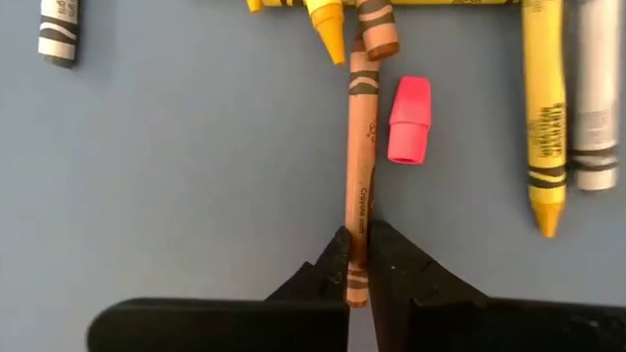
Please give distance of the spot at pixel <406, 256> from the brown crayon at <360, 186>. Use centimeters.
2.5cm
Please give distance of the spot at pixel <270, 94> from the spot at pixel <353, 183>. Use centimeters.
3.6cm
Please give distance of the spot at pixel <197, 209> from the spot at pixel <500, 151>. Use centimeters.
9.4cm
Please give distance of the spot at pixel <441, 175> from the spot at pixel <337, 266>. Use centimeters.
4.5cm
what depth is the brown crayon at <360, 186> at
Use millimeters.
94mm
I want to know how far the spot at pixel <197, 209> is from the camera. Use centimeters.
10.8cm
